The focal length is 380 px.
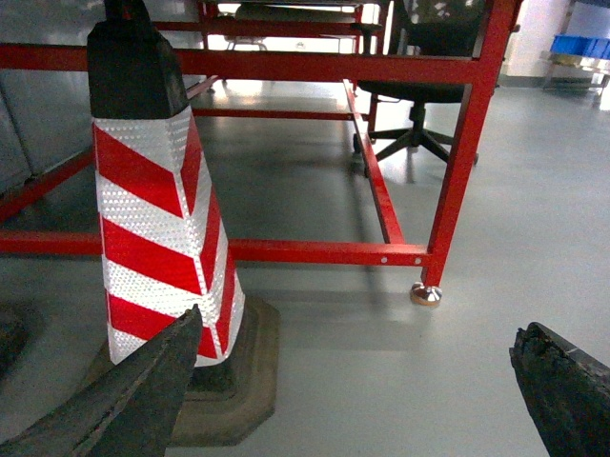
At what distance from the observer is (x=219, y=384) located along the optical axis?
667mm

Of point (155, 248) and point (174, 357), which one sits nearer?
point (174, 357)

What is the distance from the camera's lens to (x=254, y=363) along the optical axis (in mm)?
744

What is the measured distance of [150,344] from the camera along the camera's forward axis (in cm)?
8.8

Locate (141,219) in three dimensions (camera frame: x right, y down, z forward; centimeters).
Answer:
(-23.8, -2.3, 53.3)

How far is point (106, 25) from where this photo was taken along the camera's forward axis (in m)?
0.453

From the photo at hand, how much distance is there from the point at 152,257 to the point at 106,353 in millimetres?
333

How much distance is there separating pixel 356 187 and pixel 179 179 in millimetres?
1090

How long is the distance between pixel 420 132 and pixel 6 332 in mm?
1558

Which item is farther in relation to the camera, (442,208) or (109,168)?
(442,208)

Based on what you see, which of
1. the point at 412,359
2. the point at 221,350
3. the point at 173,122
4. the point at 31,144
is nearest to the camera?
the point at 173,122

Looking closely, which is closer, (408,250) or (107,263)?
(107,263)

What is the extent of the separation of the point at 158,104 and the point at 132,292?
286mm

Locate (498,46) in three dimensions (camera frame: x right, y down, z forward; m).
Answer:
(0.314, -0.321, 0.639)

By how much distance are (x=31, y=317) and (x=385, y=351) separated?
0.801 meters

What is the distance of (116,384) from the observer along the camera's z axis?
7.4 cm

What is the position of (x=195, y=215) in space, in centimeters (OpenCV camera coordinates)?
(-16.9, -3.0, 55.7)

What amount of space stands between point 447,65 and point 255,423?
2.273 ft

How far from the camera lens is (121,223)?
0.534 meters

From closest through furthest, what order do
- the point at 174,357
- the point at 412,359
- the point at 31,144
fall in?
1. the point at 174,357
2. the point at 412,359
3. the point at 31,144

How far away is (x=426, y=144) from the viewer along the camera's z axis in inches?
65.73

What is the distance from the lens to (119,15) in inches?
17.61

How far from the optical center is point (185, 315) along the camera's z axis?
0.108 metres
